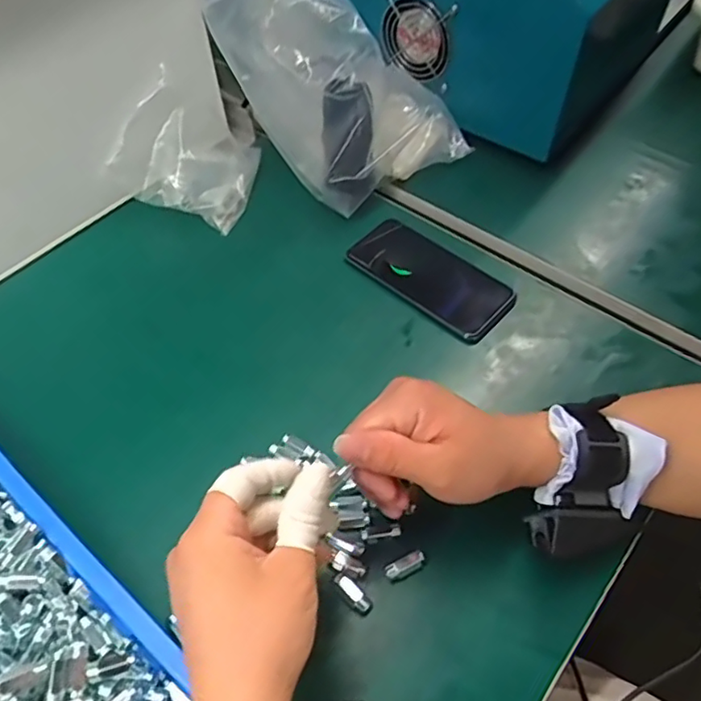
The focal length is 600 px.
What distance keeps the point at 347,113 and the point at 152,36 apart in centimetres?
20.0

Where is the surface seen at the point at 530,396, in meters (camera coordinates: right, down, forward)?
(0.149, 0.038, 0.494)

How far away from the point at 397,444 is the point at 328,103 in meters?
0.368

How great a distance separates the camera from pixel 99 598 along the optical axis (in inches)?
14.22

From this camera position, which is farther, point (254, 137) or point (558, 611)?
point (254, 137)

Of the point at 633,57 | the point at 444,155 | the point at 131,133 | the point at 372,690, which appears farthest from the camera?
the point at 444,155

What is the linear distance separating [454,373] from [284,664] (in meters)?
0.273

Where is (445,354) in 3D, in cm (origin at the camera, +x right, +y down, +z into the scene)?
(8.1, 0.3, 50.6)

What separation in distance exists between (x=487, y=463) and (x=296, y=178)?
1.312 feet

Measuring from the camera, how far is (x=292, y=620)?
11.46 inches

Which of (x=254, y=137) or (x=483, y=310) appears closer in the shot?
(x=483, y=310)

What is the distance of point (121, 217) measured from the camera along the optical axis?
597mm

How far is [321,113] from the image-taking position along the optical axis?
1.963 feet

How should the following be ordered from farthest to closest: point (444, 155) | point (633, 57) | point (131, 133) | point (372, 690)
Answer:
point (444, 155) → point (131, 133) → point (633, 57) → point (372, 690)

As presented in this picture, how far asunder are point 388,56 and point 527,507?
0.522m

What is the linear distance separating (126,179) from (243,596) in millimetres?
449

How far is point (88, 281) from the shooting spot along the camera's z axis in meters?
0.589

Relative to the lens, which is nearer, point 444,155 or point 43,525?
point 43,525

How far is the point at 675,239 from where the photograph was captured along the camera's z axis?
0.617 m

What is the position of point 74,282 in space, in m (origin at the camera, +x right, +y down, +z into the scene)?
(-0.272, -0.067, 0.587)

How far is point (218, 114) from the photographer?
2.154ft

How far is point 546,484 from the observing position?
38.2 cm

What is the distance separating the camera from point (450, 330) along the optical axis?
523mm
